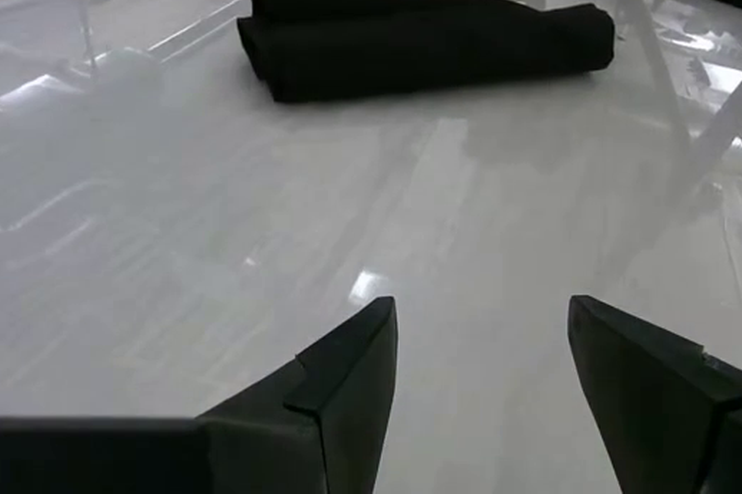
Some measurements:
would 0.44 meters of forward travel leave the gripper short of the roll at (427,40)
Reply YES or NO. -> NO
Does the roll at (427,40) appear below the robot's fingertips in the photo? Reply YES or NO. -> NO
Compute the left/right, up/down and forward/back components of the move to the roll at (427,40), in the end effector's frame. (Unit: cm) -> left: 1.7 centimeters / up: 7.3 centimeters / forward: 19.9 centimeters
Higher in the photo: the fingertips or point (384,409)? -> the fingertips
